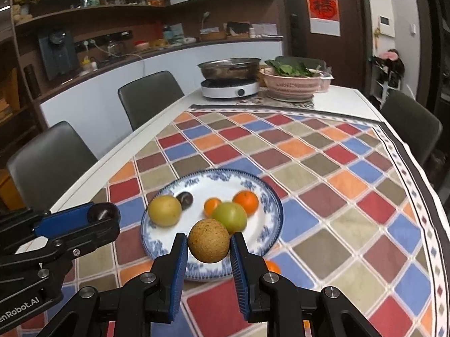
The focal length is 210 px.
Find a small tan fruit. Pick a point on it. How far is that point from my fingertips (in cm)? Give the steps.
Where the fingertips would meet: at (210, 240), depth ≈ 12.9 cm
Small tan fruit: at (208, 236), depth ≈ 11.2 cm
Ahead = object depth - fingertip depth = 11.2 - 12.9 = -1.7 cm
Right of the fingertips ≈ -0.1 cm
Down from the fingertips ≈ -0.7 cm
Total distance = sqrt(ahead^2 + right^2 + down^2) = sqrt((-1.7)^2 + (-0.1)^2 + (-0.7)^2) = 1.8 cm
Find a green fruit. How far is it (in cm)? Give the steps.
Location: (230, 215)
Edge pixels: (218, 205), (244, 227)
Apparent size = sqrt((244 - 218)^2 + (227 - 205)^2) = 34 px
Actual size ≈ 4.5 cm
Depth = focal length * actual size / apparent size = 210 * 4.5 / 34 = 27.8 cm
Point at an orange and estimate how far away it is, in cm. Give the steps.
Location: (245, 198)
Edge pixels: (238, 192), (256, 209)
Apparent size = sqrt((256 - 238)^2 + (209 - 192)^2) = 25 px
Actual size ≈ 3.6 cm
Depth = focal length * actual size / apparent size = 210 * 3.6 / 25 = 30.2 cm
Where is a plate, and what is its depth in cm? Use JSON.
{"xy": [209, 183], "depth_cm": 37.3}
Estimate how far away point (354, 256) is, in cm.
21.7
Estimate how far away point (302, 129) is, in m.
0.504
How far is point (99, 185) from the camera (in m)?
0.436
